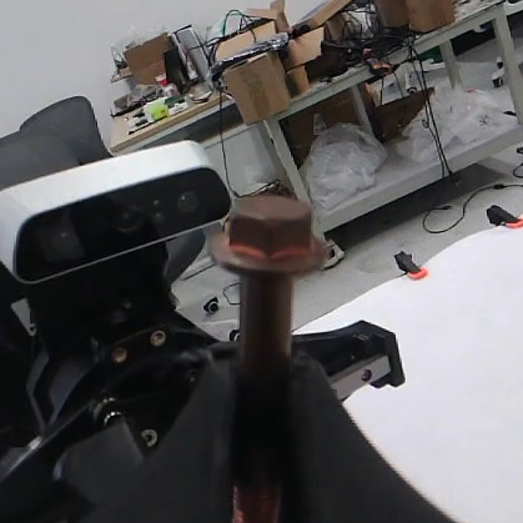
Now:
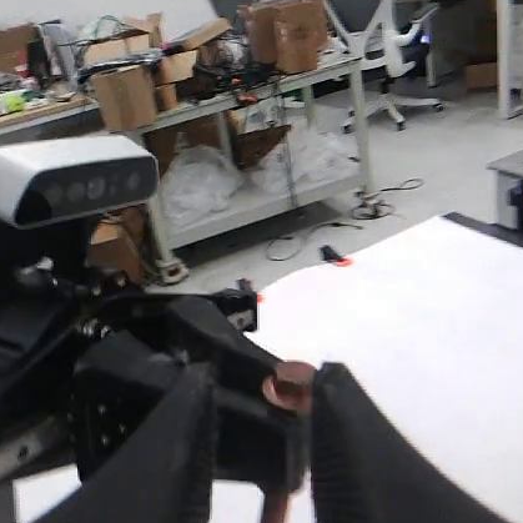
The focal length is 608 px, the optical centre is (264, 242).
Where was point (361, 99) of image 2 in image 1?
[509, 46]
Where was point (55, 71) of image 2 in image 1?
[192, 75]
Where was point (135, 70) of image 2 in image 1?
[264, 58]
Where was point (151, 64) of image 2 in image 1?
[279, 49]
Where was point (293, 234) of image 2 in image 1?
[451, 202]
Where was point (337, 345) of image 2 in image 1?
[516, 319]
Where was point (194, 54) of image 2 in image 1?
[320, 31]
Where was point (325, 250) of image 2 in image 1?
[493, 211]
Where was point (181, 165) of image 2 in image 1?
[322, 146]
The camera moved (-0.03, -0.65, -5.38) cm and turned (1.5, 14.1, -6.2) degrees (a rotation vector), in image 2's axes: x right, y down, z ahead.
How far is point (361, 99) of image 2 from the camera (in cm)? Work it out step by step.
In image 1: (509, 46)
Lens distortion: small
Corrected for the turn = (509, 46) rotated by (-1.5, -14.1, 6.2) degrees = (364, 94)
Disparity in y = 94 - 99 = -5 px, too small to triangulate
Depth: about 260.8 cm
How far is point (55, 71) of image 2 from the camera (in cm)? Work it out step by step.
In image 1: (192, 75)
Lens distortion: small
Corrected for the turn = (192, 75) rotated by (-1.5, -14.1, 6.2) degrees = (53, 67)
Disparity in y = 67 - 71 = -4 px, too small to triangulate
Depth: about 312.8 cm
